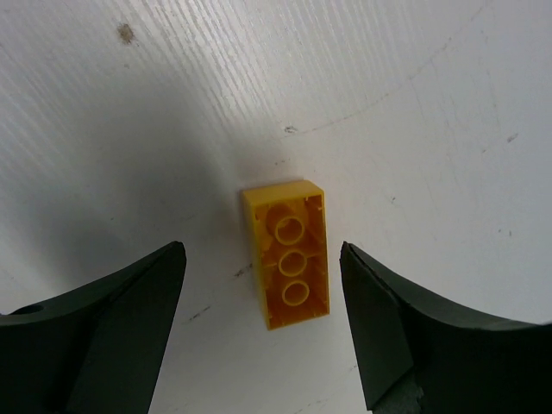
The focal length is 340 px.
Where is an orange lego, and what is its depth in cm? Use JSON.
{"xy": [285, 213], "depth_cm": 14.2}
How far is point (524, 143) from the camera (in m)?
0.191
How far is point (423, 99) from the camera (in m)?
0.164
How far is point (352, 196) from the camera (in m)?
0.172
